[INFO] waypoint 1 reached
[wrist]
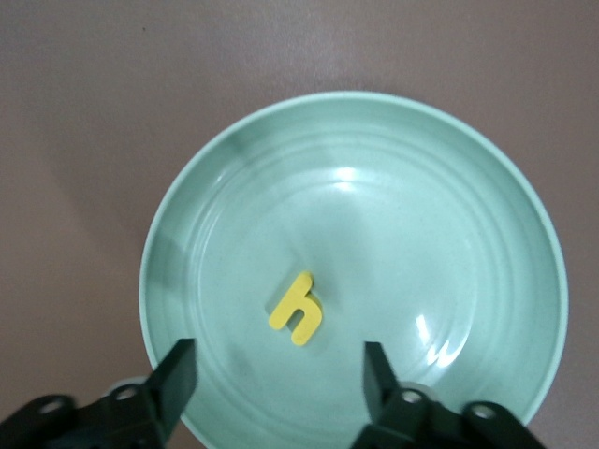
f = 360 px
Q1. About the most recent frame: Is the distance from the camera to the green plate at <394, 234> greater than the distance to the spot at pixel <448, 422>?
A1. Yes

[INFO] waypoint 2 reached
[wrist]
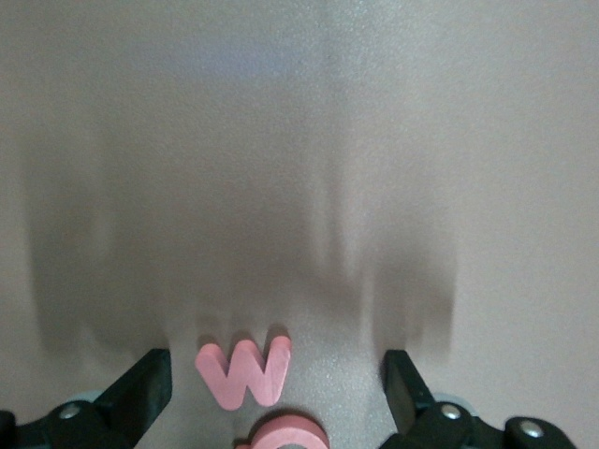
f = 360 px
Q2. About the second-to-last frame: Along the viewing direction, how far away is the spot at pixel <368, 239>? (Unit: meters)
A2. 0.188 metres

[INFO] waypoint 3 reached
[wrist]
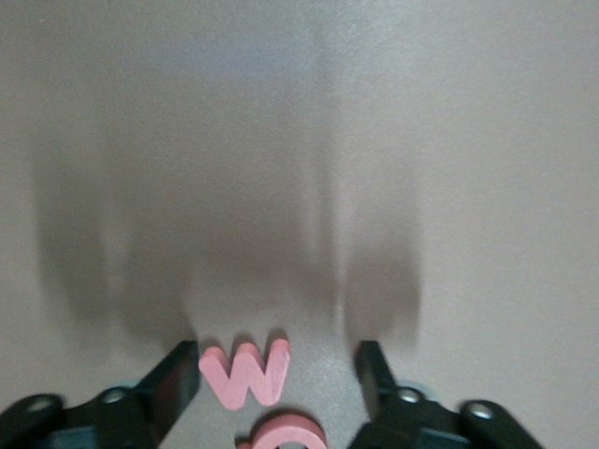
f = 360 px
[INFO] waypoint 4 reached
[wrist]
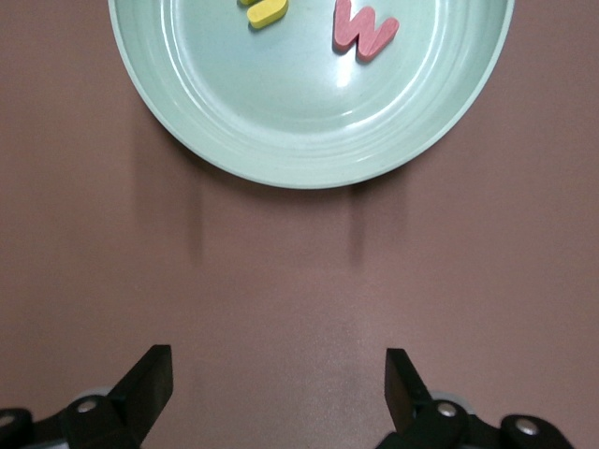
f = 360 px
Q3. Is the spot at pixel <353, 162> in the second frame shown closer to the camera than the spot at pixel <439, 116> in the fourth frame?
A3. Yes

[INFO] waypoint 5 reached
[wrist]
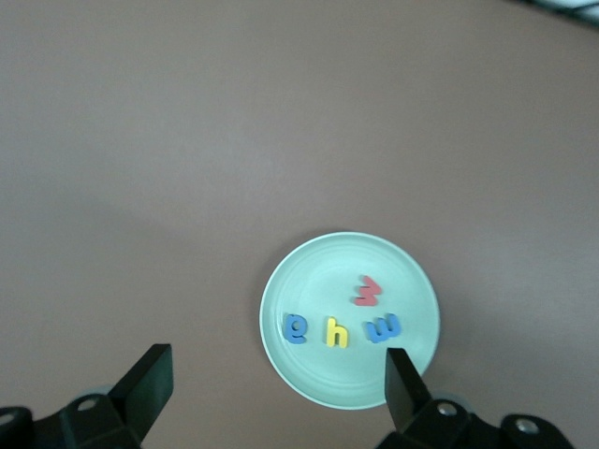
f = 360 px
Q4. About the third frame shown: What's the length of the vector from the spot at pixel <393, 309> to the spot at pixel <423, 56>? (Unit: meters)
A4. 0.099 metres

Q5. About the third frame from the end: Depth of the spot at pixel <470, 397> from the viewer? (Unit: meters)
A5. 0.155 metres

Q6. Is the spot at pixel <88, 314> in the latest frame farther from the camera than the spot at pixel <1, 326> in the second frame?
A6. Yes

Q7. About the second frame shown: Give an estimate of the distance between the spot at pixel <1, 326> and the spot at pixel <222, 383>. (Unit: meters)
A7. 0.088 metres

